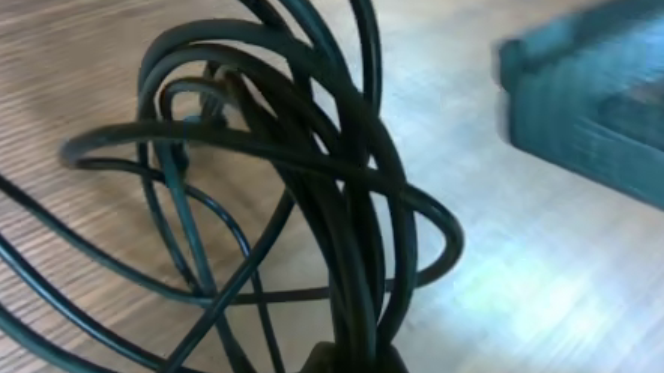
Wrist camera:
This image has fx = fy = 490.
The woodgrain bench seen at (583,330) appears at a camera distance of 34 cm.
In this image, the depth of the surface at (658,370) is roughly 39 cm.
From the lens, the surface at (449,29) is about 27 cm away.
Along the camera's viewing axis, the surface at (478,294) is 28 cm out.
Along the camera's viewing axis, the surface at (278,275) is 22 cm out.
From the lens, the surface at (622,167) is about 8 cm away.
